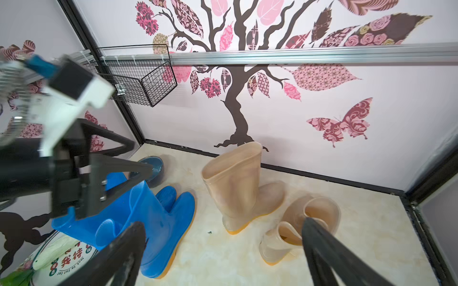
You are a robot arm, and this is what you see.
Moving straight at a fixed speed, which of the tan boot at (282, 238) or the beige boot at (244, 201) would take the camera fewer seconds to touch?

the tan boot

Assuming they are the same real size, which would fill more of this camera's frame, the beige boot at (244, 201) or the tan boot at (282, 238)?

the tan boot

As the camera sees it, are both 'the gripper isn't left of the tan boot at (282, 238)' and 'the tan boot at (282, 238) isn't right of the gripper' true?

no

